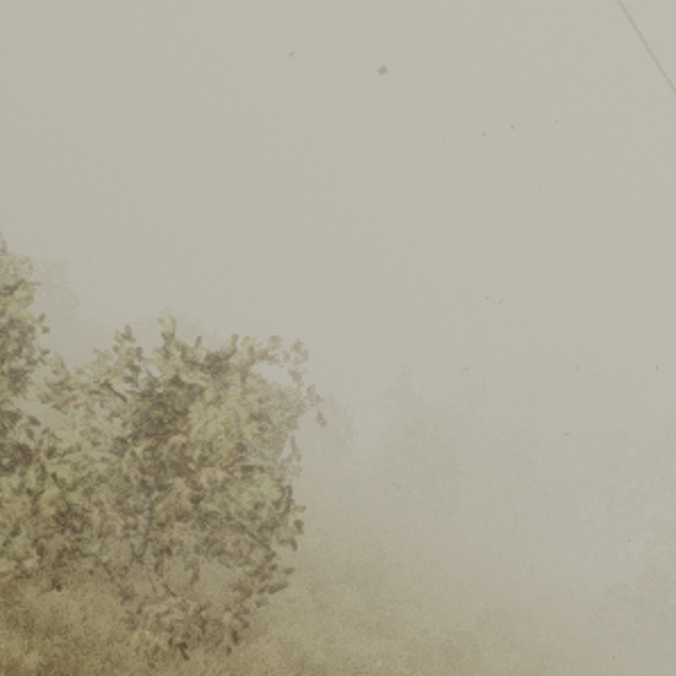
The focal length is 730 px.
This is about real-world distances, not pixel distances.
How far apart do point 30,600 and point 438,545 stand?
18.0 m

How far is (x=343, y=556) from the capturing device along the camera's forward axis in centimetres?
1291

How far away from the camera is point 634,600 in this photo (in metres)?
21.6

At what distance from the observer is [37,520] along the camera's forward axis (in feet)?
19.5

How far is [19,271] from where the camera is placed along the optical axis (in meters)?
11.2

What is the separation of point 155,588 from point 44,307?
25383mm

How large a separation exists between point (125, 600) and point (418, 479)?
22462 mm

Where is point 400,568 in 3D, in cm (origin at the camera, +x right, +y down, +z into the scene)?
(122, 457, 1358)

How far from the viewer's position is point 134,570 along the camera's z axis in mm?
8012

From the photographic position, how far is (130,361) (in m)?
7.23

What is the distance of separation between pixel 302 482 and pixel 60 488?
13475mm

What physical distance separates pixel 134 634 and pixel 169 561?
215cm

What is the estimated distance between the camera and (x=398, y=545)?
16634 mm

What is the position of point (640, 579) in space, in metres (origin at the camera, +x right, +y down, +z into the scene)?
(9.49, 7.69, 21.82)

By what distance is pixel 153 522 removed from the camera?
720 cm

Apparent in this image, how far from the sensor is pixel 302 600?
8887 millimetres

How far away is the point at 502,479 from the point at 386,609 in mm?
24713
